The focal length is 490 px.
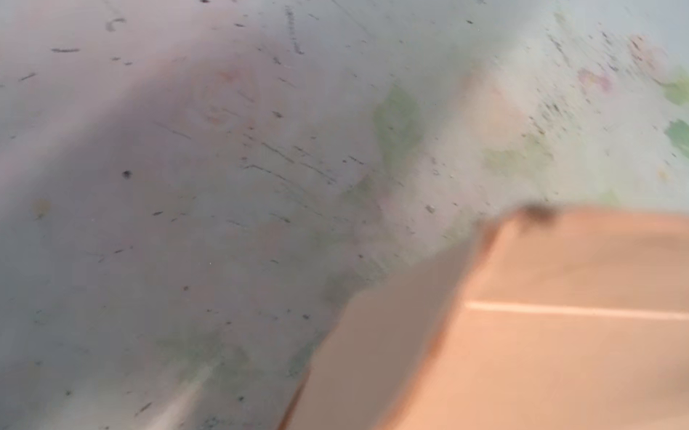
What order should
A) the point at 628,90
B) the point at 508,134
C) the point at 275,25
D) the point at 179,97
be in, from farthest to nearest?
the point at 628,90 > the point at 508,134 > the point at 275,25 > the point at 179,97

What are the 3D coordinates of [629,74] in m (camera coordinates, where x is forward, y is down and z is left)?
(0.348, -0.090, -0.194)

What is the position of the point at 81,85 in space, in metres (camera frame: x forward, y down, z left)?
(0.205, -0.053, 0.116)

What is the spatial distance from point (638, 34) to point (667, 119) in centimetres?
6.4

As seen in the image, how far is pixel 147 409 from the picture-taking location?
17.9cm

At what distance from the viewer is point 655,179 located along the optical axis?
0.32 metres

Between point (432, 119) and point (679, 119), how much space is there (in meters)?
0.20

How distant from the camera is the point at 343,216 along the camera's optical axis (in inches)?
9.17

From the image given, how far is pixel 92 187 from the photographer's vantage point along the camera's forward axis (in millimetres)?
195

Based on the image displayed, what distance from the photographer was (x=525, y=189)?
0.28m

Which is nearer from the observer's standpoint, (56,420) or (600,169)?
(56,420)

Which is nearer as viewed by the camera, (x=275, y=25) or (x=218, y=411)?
(x=218, y=411)

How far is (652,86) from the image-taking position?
35.4 cm

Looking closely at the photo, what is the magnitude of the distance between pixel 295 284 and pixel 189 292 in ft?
0.15

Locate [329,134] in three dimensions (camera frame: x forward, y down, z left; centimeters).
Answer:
(24.4, -3.7, 0.9)

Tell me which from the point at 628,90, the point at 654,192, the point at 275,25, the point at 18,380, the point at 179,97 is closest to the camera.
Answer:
the point at 18,380

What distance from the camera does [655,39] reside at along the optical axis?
374 millimetres

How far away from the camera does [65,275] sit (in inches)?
7.15

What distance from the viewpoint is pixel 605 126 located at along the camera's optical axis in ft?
1.06

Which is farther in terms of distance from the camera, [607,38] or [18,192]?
[607,38]

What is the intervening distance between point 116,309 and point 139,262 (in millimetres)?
19

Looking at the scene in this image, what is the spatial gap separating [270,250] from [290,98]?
0.244 ft

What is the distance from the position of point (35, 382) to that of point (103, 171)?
7.8cm
